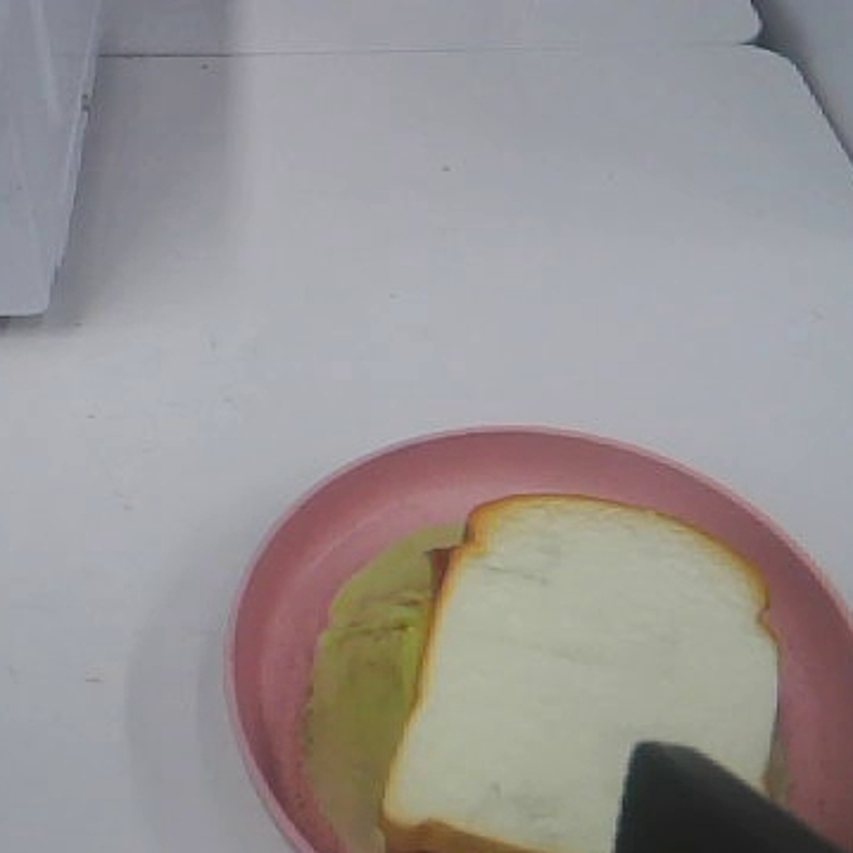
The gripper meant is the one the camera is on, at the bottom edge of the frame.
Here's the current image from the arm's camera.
> What's the z-distance of the sandwich at (585, 678) from the camera?
(1) 58.4 centimeters
(2) 35.8 centimeters
2
> If we only count the gripper's forward direction, how far is the round pink plate at (257, 645) from the fingertips?
(1) 26.1 centimeters
(2) 84.9 centimeters
(3) 47.1 centimeters
(4) 14.5 centimeters
1
> Need the left-right offset of the sandwich at (585, 678) wrt the fingertips.
(1) 9.8 centimeters to the left
(2) 9.8 centimeters to the right
2
